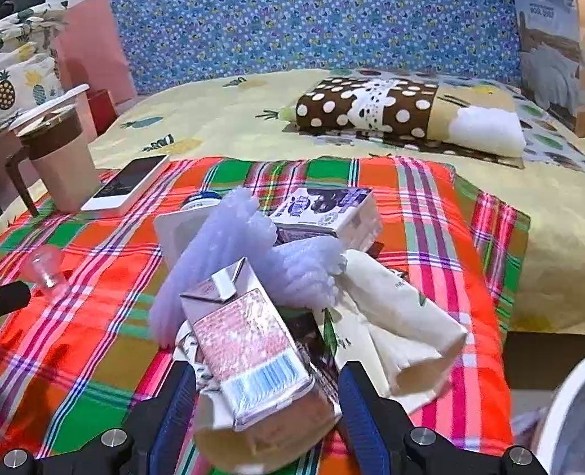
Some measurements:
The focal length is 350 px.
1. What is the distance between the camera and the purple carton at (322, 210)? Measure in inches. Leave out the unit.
9.3
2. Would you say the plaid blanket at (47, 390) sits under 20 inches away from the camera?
yes
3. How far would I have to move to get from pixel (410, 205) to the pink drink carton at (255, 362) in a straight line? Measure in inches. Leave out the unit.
9.1
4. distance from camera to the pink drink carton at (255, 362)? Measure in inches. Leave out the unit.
4.8
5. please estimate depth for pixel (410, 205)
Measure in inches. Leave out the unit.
12.0
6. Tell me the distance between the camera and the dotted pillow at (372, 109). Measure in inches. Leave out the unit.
25.2
